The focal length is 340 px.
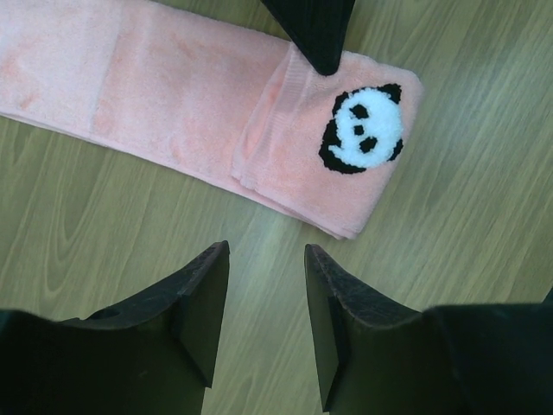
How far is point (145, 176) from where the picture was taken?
0.300 meters

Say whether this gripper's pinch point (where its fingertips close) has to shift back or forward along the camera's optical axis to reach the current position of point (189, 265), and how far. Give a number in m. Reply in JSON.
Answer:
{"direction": "back", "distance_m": 0.036}

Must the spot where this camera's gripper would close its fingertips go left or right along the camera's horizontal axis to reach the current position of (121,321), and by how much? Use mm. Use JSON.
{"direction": "left", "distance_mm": 26}

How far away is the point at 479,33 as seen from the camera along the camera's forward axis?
24.5 centimetres

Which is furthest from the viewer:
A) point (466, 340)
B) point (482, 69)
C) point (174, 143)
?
point (174, 143)

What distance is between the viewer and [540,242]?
25.3 centimetres

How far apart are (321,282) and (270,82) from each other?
210mm

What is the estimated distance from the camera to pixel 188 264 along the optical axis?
0.115m

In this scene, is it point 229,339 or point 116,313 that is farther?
point 229,339

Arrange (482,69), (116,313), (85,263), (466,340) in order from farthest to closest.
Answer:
(85,263) → (482,69) → (116,313) → (466,340)

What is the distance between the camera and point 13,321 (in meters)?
0.034

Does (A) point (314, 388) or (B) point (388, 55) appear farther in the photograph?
(A) point (314, 388)

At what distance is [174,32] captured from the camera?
0.280 meters

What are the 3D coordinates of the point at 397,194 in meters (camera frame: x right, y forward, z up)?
(0.094, 0.266, 0.014)

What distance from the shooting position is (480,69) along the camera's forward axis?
24.7 centimetres

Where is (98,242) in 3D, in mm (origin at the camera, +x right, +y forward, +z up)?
(-169, 314, -28)

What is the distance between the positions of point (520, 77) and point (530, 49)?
0.77 inches

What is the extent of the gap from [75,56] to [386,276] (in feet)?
1.075

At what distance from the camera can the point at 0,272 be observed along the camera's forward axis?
1.101 feet

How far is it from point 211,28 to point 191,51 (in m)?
0.024

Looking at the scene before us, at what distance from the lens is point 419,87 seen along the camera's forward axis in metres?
0.233

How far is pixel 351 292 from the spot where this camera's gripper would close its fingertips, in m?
0.065

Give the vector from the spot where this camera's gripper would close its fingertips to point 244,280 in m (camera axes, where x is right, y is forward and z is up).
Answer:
(-0.024, 0.145, -0.043)

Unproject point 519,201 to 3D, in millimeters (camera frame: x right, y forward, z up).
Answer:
(182, 252, 8)

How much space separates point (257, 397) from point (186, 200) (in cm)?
18.9

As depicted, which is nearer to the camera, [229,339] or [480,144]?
[480,144]
